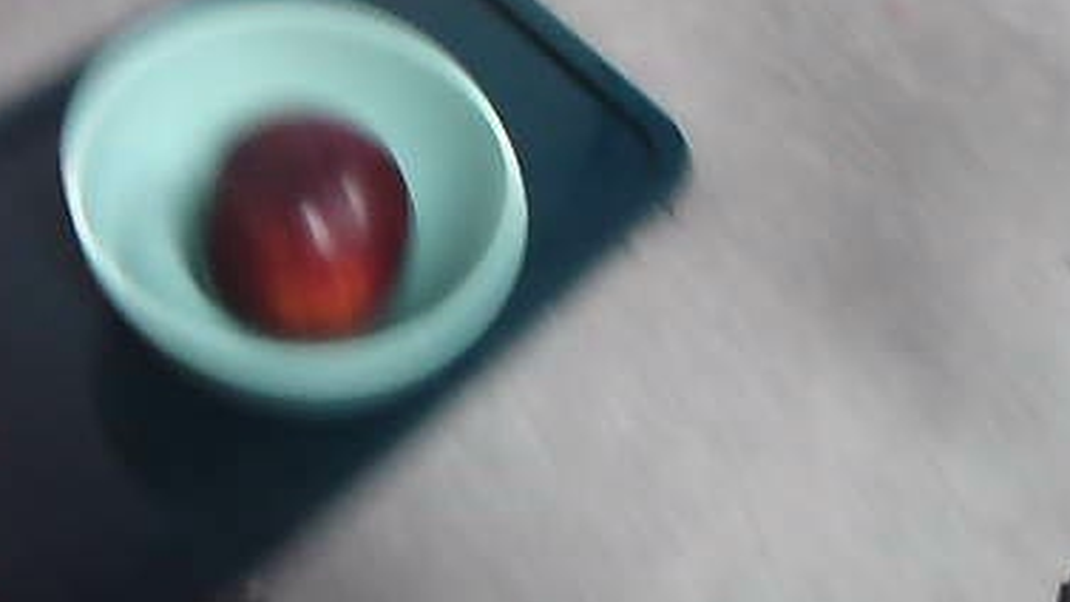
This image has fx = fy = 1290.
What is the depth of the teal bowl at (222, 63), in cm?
37.1
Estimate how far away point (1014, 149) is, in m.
0.529
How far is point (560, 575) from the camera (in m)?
0.384
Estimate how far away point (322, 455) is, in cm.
37.9
